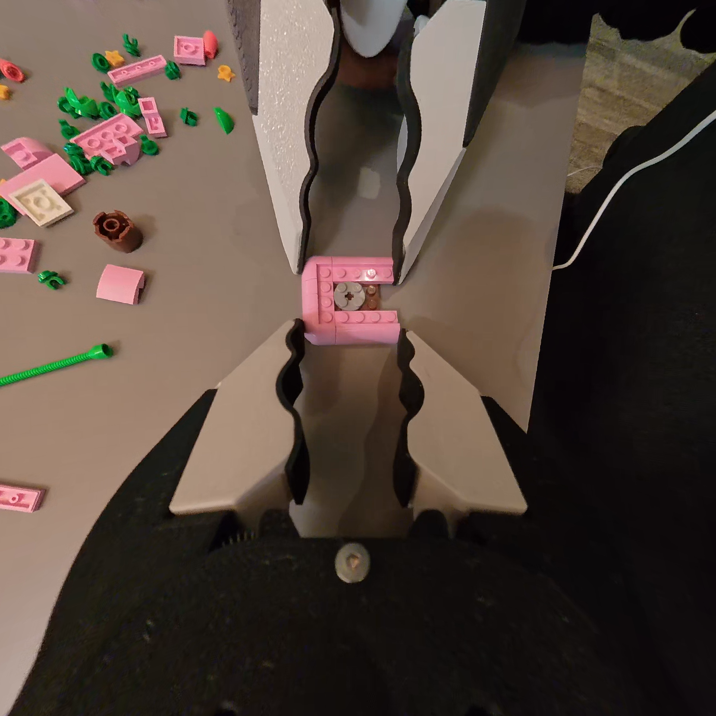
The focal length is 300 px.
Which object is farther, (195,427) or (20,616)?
(20,616)

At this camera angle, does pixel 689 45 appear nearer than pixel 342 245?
No

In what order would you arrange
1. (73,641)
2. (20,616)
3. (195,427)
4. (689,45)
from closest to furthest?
(73,641), (195,427), (20,616), (689,45)

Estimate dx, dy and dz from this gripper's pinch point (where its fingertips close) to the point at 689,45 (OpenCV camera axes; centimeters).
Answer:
(24.6, -21.7, 7.0)

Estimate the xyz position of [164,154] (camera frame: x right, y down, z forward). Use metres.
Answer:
(-0.105, -0.111, 0.164)

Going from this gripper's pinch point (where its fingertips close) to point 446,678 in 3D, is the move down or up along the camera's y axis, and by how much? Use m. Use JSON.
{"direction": "down", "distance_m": 0.056}

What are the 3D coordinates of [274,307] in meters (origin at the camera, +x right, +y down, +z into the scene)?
(-0.043, -0.026, 0.153)

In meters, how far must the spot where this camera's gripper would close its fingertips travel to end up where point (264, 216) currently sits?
0.082

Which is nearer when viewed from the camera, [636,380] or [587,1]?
[636,380]

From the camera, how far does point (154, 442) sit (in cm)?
13.2

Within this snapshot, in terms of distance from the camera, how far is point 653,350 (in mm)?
131

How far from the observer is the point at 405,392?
11.0 cm

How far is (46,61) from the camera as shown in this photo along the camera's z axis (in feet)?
0.545

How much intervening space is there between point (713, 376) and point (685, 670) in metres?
0.116

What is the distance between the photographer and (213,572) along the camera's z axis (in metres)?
0.049

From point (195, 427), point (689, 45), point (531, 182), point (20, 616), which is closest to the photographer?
point (195, 427)

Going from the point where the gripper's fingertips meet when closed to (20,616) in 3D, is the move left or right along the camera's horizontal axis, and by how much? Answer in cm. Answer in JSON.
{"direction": "left", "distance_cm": 12.6}

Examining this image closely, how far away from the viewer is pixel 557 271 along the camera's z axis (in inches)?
7.31

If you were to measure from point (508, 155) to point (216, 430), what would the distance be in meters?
0.237

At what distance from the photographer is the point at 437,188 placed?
0.130 meters

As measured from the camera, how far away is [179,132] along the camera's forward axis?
168mm

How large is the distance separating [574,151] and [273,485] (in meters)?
1.642

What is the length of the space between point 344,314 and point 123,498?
10.9 cm

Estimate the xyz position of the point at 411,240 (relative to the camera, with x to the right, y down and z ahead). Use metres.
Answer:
(0.025, -0.055, 0.142)

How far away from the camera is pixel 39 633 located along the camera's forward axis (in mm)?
112

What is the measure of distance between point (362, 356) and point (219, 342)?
7.0cm
